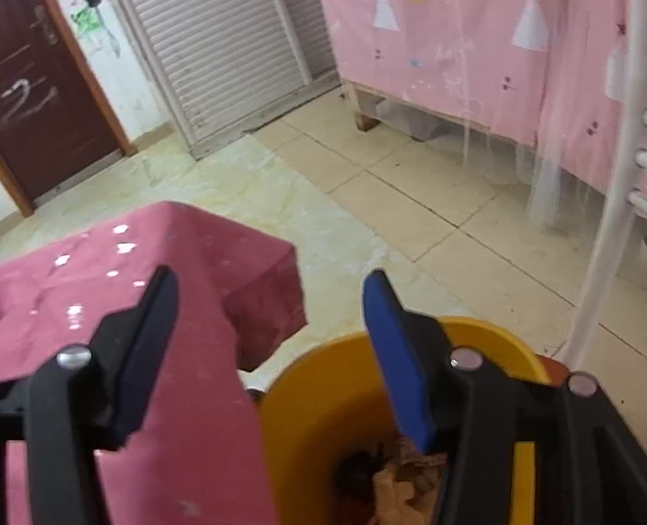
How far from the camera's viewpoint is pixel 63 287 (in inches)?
10.97

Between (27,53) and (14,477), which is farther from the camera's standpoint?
(27,53)

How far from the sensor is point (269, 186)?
5.566 feet

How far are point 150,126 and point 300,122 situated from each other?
106.6 centimetres

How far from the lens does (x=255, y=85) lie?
6.549ft

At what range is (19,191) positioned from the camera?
2121 mm

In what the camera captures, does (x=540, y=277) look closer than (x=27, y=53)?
Yes

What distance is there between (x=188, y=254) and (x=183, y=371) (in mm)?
107

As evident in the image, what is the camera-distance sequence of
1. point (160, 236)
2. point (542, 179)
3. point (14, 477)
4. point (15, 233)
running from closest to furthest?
point (14, 477)
point (160, 236)
point (542, 179)
point (15, 233)

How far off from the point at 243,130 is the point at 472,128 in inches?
51.02

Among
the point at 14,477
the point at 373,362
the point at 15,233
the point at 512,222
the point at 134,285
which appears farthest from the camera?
the point at 15,233

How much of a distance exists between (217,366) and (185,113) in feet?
6.27

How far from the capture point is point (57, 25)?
5.725ft

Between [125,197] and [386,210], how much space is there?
1.39 m

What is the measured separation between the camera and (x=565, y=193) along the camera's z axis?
3.222ft

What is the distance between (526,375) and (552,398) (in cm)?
21.8

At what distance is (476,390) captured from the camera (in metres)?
0.08

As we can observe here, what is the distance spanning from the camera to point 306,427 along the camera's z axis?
1.161ft

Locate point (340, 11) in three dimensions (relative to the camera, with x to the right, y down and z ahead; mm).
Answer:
(85, -926, 1360)

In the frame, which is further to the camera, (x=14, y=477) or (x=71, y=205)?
(x=71, y=205)

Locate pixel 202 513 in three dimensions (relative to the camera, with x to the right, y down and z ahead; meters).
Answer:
(-0.053, 0.128, 0.174)

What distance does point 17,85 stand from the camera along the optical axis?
183.0 cm

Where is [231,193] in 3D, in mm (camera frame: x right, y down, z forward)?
(-396, -292, 1745)
